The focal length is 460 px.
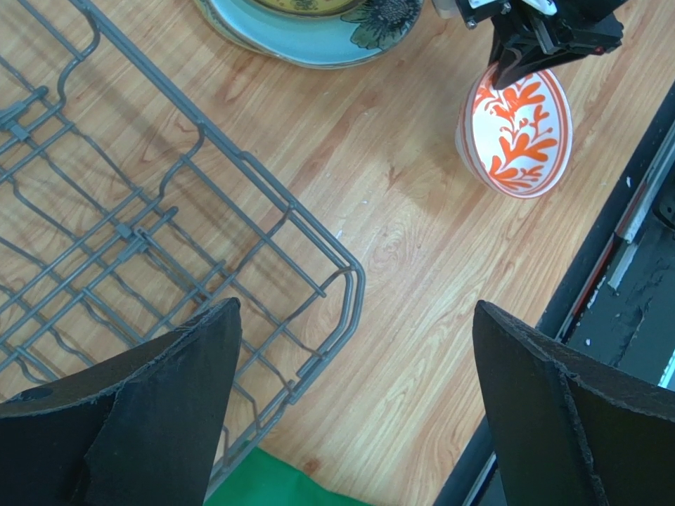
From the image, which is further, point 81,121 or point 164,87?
point 81,121

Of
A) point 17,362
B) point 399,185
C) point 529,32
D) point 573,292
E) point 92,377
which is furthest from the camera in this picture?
point 573,292

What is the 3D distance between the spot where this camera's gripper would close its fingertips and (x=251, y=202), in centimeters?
26.3

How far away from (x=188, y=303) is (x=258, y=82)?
0.651 ft

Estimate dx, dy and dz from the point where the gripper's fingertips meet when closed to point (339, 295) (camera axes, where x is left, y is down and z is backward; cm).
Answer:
(0.5, 1.7, -25.2)

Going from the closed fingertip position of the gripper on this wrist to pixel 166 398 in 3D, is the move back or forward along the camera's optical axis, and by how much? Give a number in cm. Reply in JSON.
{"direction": "back", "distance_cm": 5.7}

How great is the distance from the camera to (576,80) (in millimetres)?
481

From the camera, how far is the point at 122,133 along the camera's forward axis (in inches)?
14.69

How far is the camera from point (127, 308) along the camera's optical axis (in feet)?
1.184

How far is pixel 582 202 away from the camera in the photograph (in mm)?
468

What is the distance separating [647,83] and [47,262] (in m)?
0.627

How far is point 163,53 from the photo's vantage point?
386mm

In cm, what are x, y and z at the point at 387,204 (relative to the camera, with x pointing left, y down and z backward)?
(-4.6, -4.5, -41.8)

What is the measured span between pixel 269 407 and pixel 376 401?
11.9 centimetres

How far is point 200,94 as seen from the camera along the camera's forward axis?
1.278 feet

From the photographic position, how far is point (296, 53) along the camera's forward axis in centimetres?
37.0

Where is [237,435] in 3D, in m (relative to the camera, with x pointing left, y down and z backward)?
(0.081, 0.148, -0.371)

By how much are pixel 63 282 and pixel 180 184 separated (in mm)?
113

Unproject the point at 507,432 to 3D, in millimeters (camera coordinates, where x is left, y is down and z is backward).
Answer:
(-42, 45, -111)

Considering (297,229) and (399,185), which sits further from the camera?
(399,185)

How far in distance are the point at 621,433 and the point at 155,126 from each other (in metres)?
0.391

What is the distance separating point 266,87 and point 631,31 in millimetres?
426

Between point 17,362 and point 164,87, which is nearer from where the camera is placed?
point 164,87

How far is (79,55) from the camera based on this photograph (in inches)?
13.29

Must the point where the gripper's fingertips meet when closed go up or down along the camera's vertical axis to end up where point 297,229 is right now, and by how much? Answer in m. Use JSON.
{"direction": "up", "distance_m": 0.041}

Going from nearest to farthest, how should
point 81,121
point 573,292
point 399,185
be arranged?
point 81,121, point 399,185, point 573,292

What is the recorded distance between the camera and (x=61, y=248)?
0.355 meters
